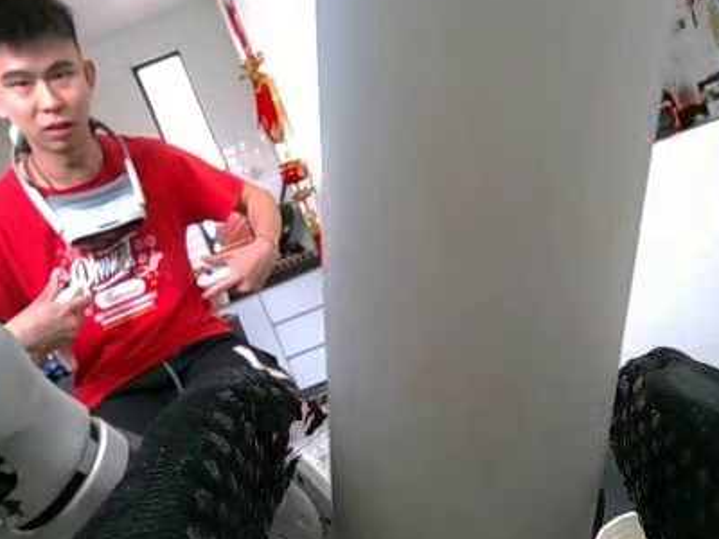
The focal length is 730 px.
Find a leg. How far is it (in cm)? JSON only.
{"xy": [488, 392], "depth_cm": 7.4}
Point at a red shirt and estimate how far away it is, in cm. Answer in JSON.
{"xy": [103, 250], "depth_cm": 112.8}
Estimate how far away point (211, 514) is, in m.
0.069
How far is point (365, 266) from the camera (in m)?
0.074
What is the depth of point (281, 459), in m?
0.088
